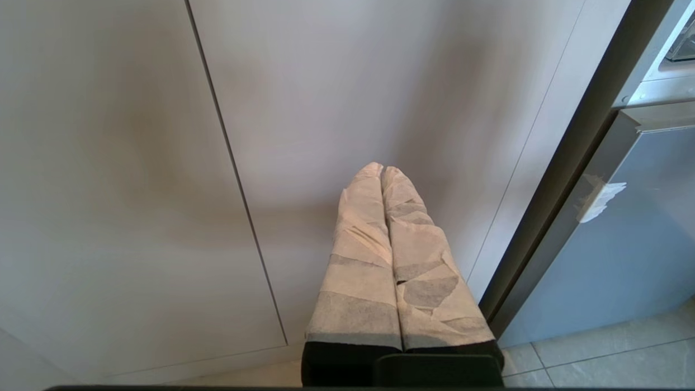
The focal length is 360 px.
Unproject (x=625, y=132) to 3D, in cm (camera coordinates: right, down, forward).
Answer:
(40.3, -9.1, 52.0)

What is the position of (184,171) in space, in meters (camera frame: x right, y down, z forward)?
(-0.211, -0.031, 0.471)

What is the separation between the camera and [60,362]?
71.2 cm

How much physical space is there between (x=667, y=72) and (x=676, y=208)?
11.02 inches

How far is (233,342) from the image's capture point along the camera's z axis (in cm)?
82.8

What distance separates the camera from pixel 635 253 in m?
0.759

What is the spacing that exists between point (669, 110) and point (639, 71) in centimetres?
8.4

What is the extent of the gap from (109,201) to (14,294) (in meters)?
0.252

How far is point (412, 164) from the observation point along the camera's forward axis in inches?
22.03

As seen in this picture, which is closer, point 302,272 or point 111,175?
point 111,175

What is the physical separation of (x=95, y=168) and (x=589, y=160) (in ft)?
2.386

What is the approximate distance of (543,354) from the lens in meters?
1.044

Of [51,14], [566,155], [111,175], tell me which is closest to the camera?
[51,14]

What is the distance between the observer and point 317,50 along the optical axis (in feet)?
1.320

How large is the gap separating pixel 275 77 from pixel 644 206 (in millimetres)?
657

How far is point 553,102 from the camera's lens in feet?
1.763

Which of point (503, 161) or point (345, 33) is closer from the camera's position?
point (345, 33)

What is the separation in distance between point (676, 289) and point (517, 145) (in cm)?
82.3

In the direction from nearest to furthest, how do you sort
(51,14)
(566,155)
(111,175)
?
(51,14) → (111,175) → (566,155)

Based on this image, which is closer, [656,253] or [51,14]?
[51,14]

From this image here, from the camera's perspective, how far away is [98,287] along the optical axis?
23.08 inches

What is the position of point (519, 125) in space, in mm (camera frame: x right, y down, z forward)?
(261, -107, 552)

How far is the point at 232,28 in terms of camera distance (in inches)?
14.42
